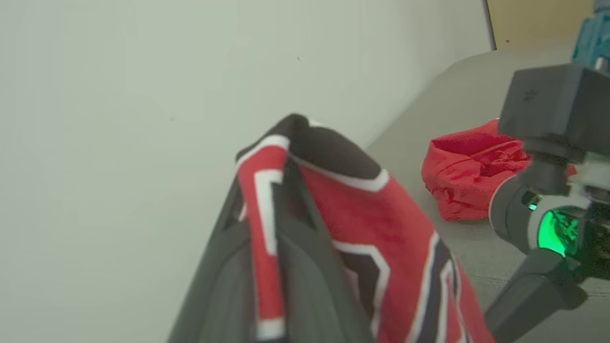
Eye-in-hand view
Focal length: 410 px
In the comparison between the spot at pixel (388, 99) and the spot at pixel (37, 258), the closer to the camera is the spot at pixel (37, 258).
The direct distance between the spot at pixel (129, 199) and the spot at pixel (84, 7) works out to 24.6 centimeters.
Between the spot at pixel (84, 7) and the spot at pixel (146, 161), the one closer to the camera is the spot at pixel (84, 7).
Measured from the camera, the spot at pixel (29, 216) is 43.3 centimeters away.
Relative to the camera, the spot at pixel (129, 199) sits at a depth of 52.8 centimeters.
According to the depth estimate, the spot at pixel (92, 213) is 49.0 centimeters from the camera.
